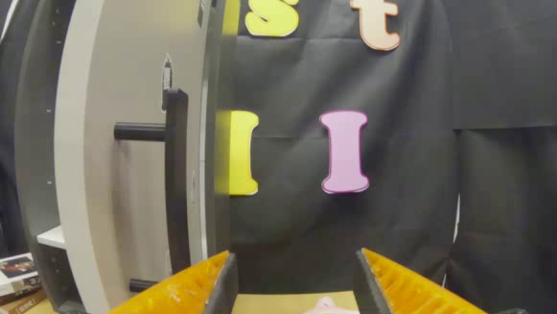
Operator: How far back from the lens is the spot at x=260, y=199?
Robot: Approx. 102.9 cm.
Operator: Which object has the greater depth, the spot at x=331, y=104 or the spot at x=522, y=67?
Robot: The spot at x=331, y=104.
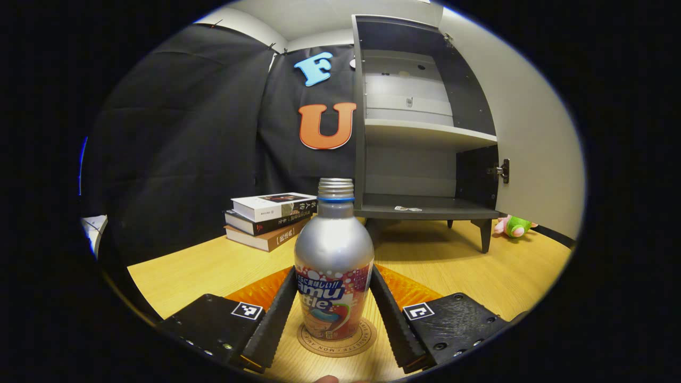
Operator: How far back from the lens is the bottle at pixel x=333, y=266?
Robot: Approx. 10.1 cm.
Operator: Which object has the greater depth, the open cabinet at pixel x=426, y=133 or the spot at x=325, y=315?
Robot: The open cabinet at pixel x=426, y=133.
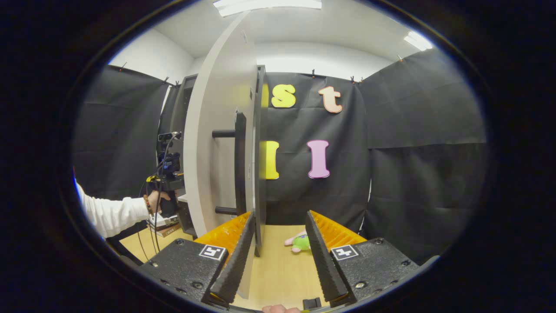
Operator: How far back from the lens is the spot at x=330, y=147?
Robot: Approx. 98.8 cm.
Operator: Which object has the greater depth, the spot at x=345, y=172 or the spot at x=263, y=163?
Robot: The spot at x=345, y=172.
